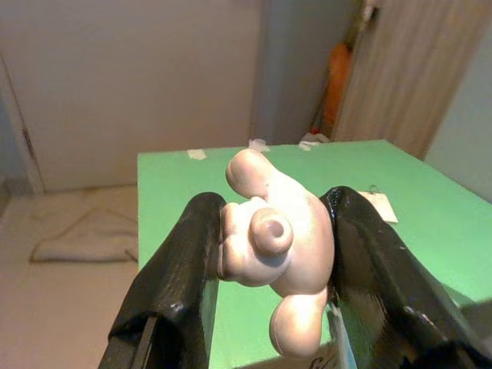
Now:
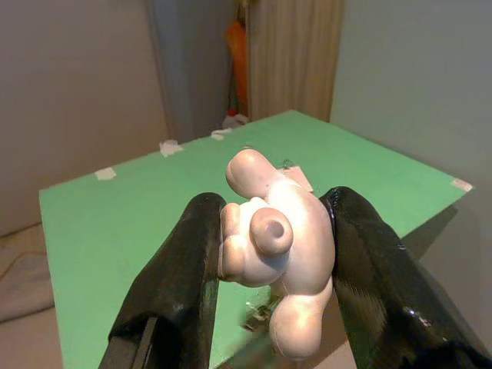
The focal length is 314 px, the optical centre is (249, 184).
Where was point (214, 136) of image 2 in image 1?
[301, 146]
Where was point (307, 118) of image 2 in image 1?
[399, 151]
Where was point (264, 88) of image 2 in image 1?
[356, 114]
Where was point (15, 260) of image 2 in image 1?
[89, 213]
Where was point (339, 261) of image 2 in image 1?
on the gripper
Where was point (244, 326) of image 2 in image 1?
hidden
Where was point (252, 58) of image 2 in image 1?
[351, 82]
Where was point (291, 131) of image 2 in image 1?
[380, 160]
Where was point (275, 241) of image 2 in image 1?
moved
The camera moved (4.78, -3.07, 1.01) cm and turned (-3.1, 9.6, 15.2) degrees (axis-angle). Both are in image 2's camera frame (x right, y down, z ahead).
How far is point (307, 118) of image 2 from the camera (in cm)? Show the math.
Same point in image 1: (399, 151)
Lens distortion: small
Without the rotation = (399, 151) rotated by (3.1, -9.6, -15.2) degrees = (325, 107)
Disparity in x = 325 - 307 = 18 px
Pixels from centre = 325 - 249 = 76 px
Depth = (focal length × move right - pixels from centre × move ahead) / disparity = (314 × 4.78 - 76 × 1.01) / 18 = (1500.92 - 76.76) / 18 = 1424.16 / 18 = 79.1 cm
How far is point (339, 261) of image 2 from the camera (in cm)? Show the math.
Same point in image 1: it moves with the camera, so can't triangulate
Estimated depth ≈ 8.4 cm
